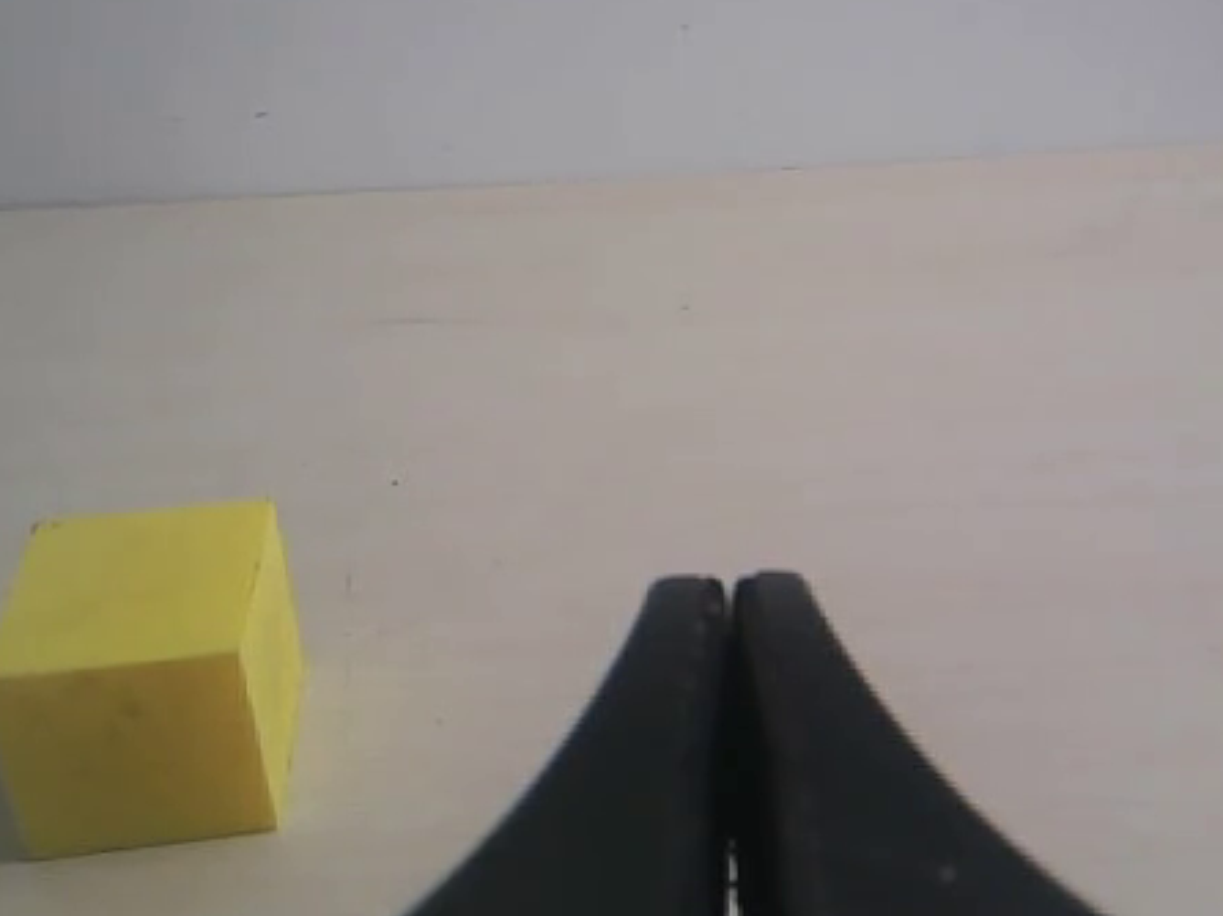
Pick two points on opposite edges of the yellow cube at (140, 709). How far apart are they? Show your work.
Physical span ≈ 7.8 cm
Opposite edges: (120, 514), (154, 844)
Span in pixels = √((154 - 120)² + (844 - 514)²) = 332 px
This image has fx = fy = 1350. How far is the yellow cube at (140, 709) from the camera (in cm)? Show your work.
Depth = focal length · physical span / span in pixels = 1350 · 7.8 / 332 = 31.7 cm
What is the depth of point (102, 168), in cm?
64.6
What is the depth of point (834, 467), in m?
0.45
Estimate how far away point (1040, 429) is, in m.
0.47
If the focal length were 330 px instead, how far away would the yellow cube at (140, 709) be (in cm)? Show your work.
Depth = focal length · physical span / span in pixels = 330 · 7.8 / 332 = 7.8 cm
